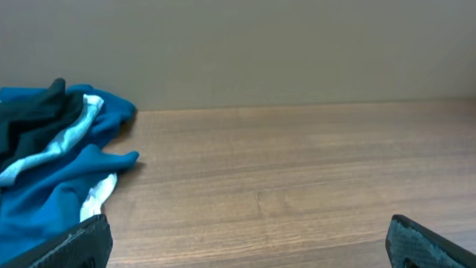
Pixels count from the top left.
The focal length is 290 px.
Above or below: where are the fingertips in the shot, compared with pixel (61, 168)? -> Below
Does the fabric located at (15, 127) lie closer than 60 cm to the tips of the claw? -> Yes
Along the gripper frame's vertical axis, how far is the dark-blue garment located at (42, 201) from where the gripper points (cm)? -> Down by 13.4 cm
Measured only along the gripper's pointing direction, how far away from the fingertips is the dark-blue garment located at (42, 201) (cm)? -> Around 16.8 cm
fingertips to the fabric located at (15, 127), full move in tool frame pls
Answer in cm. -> Left by 30.9 cm, down by 9.0 cm and forward by 26.1 cm
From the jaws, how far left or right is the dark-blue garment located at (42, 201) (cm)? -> Left by 22.6 cm
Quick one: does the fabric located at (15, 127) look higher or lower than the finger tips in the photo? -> Higher
